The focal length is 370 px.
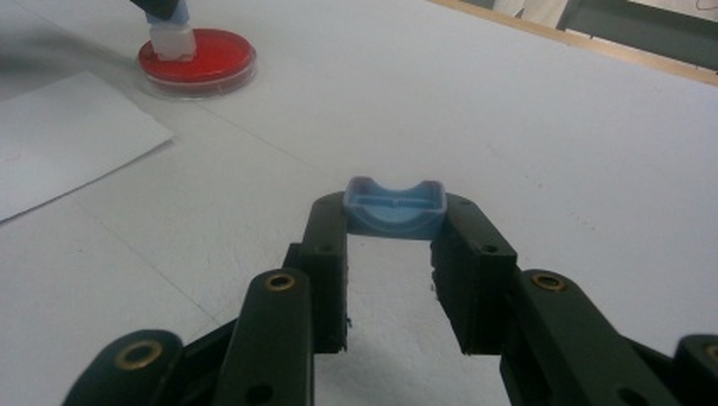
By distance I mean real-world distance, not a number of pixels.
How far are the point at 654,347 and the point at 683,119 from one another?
21.8 cm

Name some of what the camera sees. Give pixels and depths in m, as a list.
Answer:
- blue cap (393, 207): 0.082 m
- dish (198, 58): 0.251 m

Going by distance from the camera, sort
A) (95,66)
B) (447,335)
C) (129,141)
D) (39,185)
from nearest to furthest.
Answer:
(447,335), (39,185), (129,141), (95,66)

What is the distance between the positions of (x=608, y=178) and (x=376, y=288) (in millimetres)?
164

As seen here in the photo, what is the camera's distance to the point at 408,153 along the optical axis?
0.723 ft

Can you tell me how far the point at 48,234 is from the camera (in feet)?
0.527

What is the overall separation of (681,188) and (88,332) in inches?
12.15

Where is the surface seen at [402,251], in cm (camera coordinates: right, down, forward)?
(2.0, 2.3, 17.0)

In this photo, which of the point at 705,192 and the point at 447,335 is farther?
the point at 705,192

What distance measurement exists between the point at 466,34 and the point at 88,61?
31.5 cm

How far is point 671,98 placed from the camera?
0.969 feet

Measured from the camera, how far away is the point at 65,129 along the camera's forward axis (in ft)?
0.687

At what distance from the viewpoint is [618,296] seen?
0.162 m

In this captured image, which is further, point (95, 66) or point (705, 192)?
point (95, 66)

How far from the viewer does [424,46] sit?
323 mm

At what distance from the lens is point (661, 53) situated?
158.9cm

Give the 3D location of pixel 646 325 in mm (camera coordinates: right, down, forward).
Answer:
(121, 52, 153)

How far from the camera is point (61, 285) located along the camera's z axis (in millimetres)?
145
